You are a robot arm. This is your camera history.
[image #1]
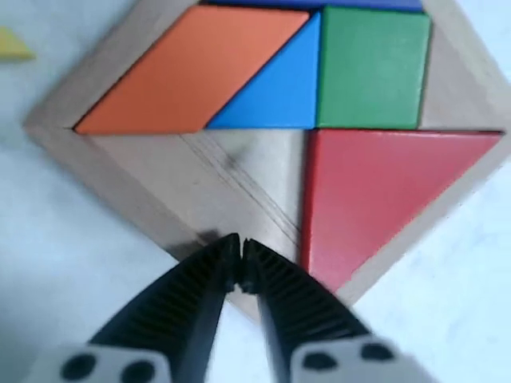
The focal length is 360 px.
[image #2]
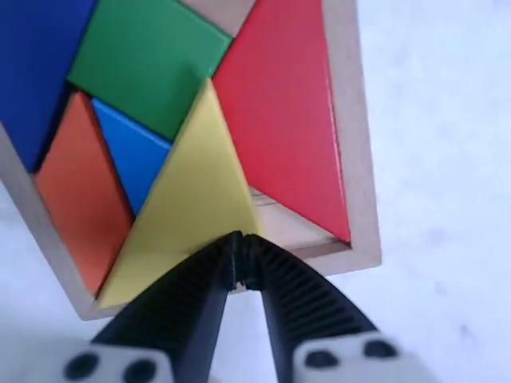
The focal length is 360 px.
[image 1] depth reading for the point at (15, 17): 0.10 metres
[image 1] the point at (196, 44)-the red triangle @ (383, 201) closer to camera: the point at (196, 44)
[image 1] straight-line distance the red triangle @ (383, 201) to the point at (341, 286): 0.04 metres
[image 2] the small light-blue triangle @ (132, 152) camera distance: 0.11 metres
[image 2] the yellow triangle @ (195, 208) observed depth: 0.12 metres
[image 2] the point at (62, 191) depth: 0.12 metres
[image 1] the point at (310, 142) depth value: 0.13 metres
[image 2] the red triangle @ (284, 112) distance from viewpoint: 0.11 metres
